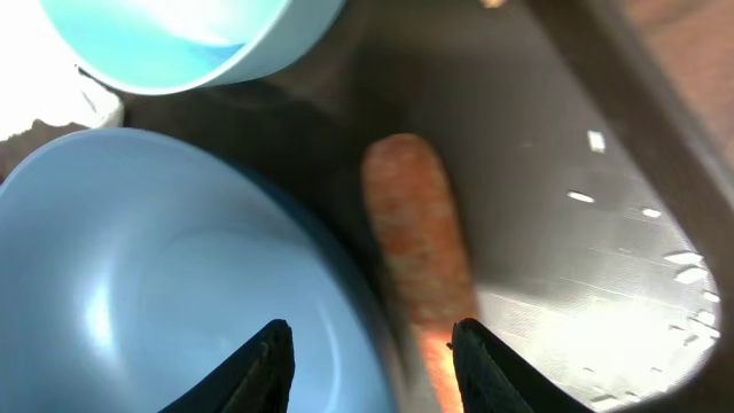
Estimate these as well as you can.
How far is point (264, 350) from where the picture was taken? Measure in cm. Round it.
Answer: 7 centimeters
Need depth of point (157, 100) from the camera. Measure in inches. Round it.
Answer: 7 inches
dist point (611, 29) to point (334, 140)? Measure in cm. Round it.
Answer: 9 centimeters
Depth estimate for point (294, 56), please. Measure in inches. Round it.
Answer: 5 inches
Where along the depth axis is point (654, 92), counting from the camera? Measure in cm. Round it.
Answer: 11 centimeters
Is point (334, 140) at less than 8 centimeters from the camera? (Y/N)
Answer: N
